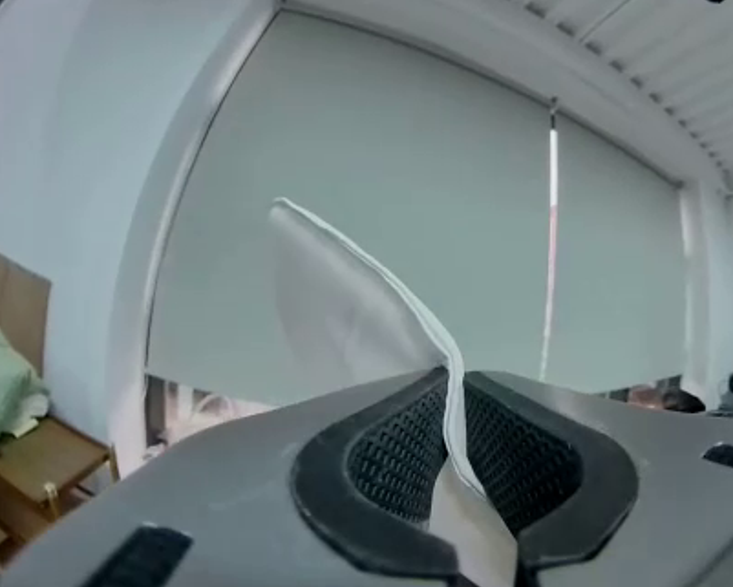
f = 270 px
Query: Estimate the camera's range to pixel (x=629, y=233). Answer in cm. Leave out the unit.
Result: 125
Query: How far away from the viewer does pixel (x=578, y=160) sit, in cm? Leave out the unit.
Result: 120
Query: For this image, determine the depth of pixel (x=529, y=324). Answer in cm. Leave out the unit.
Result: 116
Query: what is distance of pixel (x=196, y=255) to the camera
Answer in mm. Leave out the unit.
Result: 1027
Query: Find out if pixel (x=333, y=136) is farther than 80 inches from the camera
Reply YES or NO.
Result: NO
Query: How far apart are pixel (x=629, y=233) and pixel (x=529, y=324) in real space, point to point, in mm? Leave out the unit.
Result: 1069
